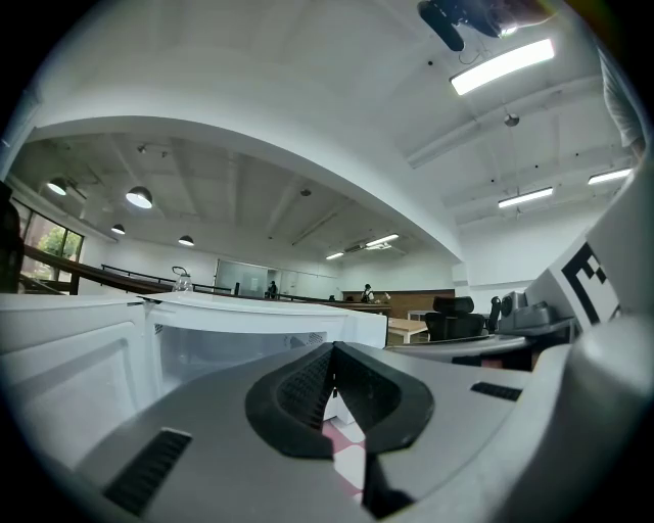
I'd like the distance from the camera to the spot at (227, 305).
about 0.19 m

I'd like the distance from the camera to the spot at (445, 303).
about 1.07 m

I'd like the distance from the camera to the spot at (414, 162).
about 2.25 m

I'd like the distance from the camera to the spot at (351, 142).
about 1.56 m

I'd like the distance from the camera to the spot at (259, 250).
about 5.42 m

